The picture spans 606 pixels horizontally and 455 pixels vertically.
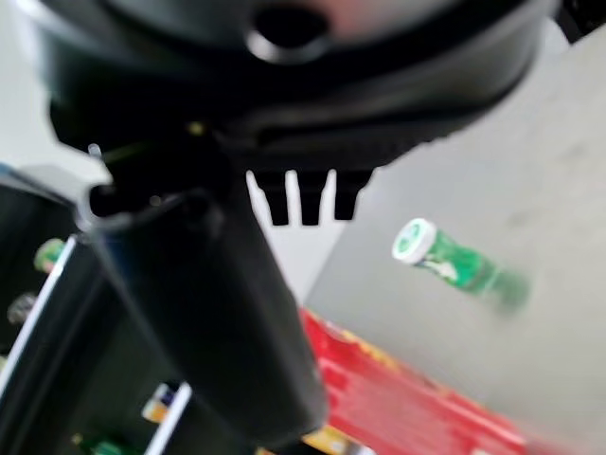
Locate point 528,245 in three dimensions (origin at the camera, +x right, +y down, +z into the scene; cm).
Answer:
(23.3, 0.8, 29.4)

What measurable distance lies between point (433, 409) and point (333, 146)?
0.678 ft

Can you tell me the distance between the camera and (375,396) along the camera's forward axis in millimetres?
189

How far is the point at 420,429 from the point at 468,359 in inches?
5.45

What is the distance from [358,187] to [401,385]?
0.452 ft

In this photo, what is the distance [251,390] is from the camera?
0.256 feet

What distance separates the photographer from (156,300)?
6.3 cm

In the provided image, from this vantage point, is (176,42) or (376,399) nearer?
(176,42)

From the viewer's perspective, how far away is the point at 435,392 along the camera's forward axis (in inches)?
7.91

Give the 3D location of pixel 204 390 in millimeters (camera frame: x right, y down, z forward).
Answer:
(-26, 40, 76)

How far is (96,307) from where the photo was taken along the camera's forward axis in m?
0.869

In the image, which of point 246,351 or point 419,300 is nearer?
point 246,351

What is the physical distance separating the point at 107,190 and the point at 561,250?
1.099 feet

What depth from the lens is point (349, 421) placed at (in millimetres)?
187

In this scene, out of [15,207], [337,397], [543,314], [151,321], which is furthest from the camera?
[15,207]

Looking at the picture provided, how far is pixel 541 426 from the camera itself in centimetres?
19.7

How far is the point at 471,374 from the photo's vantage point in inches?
10.97

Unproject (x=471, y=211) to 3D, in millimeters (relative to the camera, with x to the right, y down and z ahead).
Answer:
(255, -39, 431)

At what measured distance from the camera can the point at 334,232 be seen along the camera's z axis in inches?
39.75

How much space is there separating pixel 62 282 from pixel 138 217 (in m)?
0.932

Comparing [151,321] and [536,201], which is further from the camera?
[536,201]

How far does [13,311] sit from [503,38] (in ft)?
4.218

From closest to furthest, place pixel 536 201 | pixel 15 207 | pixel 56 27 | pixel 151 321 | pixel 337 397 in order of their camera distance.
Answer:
pixel 56 27
pixel 151 321
pixel 337 397
pixel 536 201
pixel 15 207
